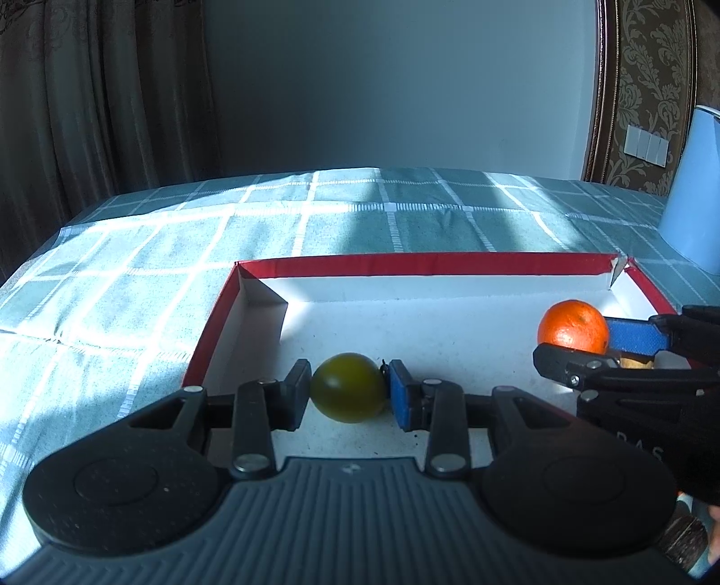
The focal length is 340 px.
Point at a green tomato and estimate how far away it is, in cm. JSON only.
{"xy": [348, 390], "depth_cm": 13.5}
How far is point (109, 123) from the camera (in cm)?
62.9
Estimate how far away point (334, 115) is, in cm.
95.9
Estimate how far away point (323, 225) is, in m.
0.336
